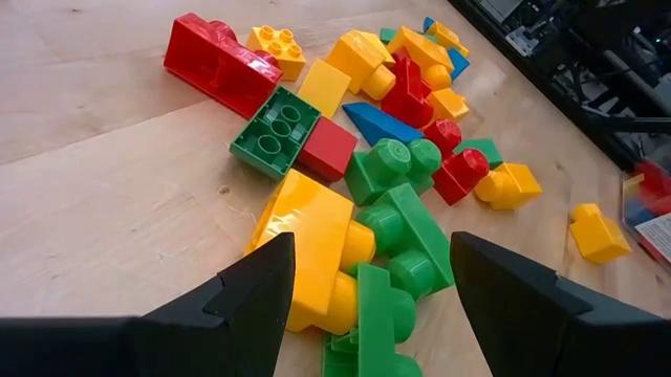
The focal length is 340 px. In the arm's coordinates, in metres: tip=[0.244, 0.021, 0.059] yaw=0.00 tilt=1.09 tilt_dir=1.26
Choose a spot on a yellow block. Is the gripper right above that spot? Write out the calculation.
Yellow block: pixel (309, 246)
Going straight down, the gripper lands at: (309, 294)
Error right in the image: about -0.001 m
Error up in the image: about 0.021 m
Image right, in the arm's axes = (cos(yaw), sin(yaw)) = (cos(0.00), sin(0.00)) = (1.000, 0.000)
Image up, in the arm's axes = (-sin(yaw), cos(yaw)) = (0.000, 1.000)
Move = error right * image right + error up * image up = -0.001 * (1.000, 0.000) + 0.021 * (0.000, 1.000) = (-0.001, 0.021) m
New position = tip + move = (0.244, 0.021) + (-0.001, 0.021) = (0.243, 0.042) m
Length of the move = sqrt((-0.001)^2 + 0.021^2) = 0.021 m
Lined up (within 0.02 m)? 0.021 >= 0.02, so no
